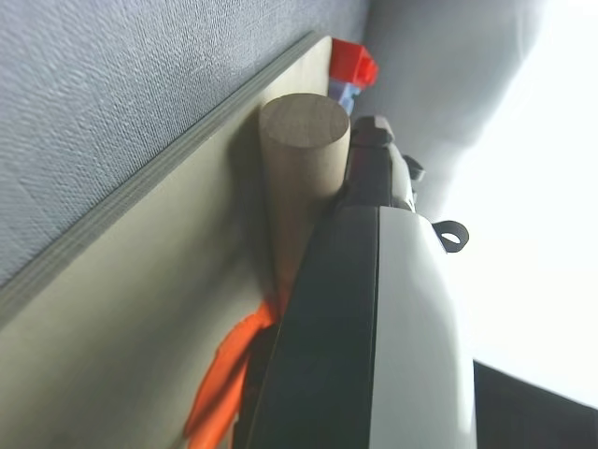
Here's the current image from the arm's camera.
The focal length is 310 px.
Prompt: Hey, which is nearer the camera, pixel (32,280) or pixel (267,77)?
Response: pixel (32,280)

